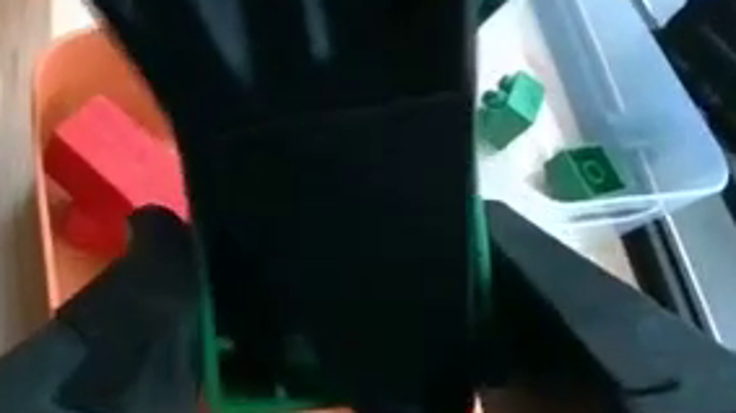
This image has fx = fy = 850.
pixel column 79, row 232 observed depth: 34.1 centimeters.
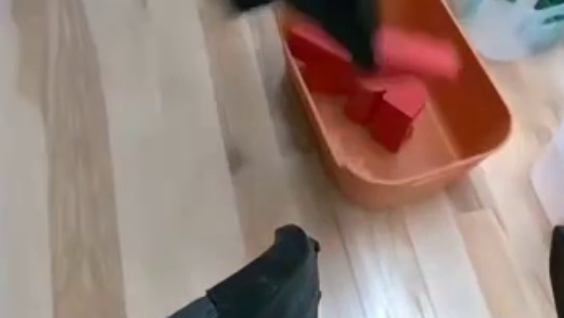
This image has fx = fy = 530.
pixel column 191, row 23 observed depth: 52.5 centimeters.
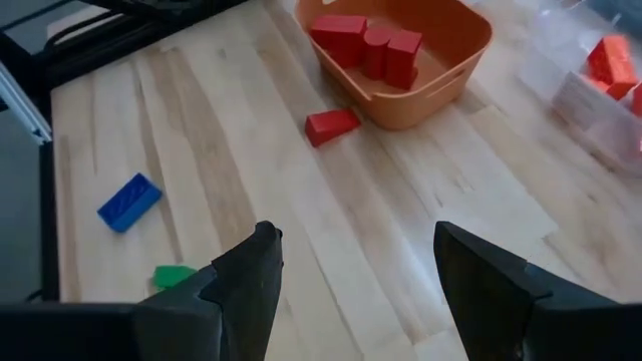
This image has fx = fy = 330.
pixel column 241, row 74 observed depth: 46.4 centimeters.
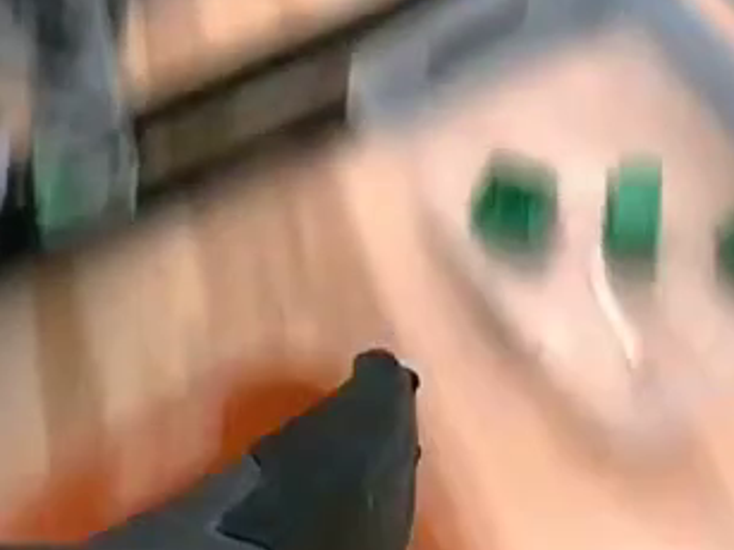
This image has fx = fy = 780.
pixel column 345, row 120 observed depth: 43.8 centimeters.
